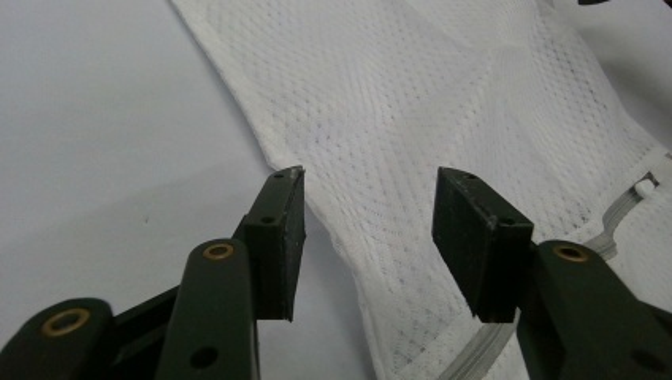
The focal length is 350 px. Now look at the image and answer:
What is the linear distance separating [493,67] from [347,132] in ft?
0.424

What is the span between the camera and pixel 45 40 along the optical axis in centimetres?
15.0

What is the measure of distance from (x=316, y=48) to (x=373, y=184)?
0.294 ft

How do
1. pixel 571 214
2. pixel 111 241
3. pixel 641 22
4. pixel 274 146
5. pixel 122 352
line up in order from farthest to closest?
pixel 641 22
pixel 571 214
pixel 274 146
pixel 111 241
pixel 122 352

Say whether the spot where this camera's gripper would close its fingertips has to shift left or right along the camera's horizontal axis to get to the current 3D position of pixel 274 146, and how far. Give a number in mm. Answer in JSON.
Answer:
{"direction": "left", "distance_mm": 39}

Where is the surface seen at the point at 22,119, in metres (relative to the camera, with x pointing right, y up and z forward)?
(-0.123, 0.028, 0.134)

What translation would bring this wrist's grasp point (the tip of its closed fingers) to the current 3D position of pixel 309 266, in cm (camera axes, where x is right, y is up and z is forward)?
(-2.1, -3.0, 3.3)

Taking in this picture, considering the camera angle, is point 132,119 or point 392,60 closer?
point 132,119

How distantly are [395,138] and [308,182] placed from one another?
0.056 m

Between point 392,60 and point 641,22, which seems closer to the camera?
point 392,60

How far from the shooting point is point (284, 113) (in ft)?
0.570

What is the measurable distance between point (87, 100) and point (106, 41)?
0.034 meters

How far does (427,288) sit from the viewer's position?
14.5 cm

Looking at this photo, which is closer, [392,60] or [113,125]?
[113,125]

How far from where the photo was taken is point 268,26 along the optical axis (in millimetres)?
194

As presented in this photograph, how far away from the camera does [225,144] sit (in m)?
0.157

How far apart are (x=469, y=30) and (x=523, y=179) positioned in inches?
4.72

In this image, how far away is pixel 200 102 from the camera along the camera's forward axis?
6.38 inches

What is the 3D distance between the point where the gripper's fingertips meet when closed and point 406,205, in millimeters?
62

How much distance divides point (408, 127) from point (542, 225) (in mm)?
94

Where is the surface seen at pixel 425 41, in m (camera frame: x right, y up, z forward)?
(0.059, 0.099, 0.227)

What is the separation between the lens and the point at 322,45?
201 mm

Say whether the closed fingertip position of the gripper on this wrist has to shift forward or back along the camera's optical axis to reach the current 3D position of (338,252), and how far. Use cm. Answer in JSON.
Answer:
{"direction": "forward", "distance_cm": 3.9}

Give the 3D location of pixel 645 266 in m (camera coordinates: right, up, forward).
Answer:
(0.186, -0.046, 0.205)

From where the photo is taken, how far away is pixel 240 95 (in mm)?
169

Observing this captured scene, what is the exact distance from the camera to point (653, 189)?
238 mm

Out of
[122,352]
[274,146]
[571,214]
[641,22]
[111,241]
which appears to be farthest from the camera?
[641,22]
